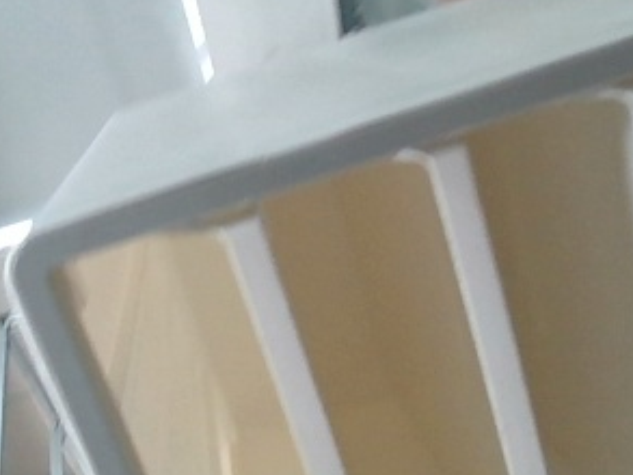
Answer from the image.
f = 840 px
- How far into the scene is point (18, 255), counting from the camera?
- 23.8cm
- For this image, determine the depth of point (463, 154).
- 25.9cm
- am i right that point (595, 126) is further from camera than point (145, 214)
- yep
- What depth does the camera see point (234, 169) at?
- 24.1cm
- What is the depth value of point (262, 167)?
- 24.2cm
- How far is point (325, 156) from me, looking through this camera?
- 24.5cm
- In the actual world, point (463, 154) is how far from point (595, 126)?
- 6.5cm
